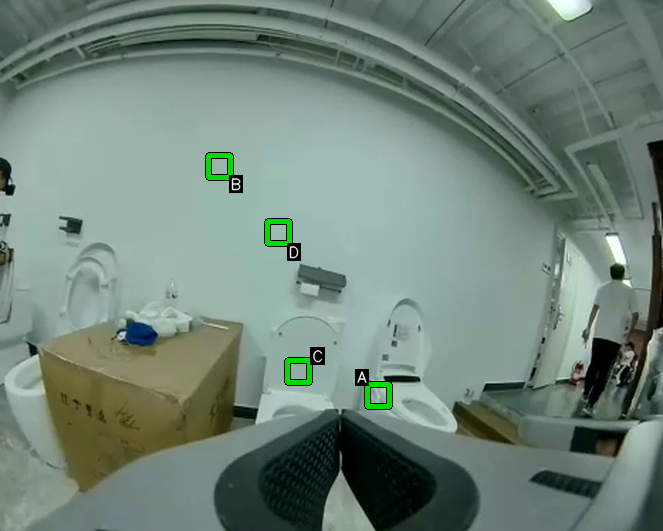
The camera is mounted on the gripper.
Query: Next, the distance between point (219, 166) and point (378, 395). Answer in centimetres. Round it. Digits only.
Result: 164
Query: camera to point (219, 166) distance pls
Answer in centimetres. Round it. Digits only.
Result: 118
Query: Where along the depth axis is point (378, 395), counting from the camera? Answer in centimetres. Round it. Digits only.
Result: 106
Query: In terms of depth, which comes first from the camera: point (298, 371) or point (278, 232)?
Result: point (298, 371)
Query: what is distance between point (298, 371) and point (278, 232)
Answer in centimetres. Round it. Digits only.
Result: 78
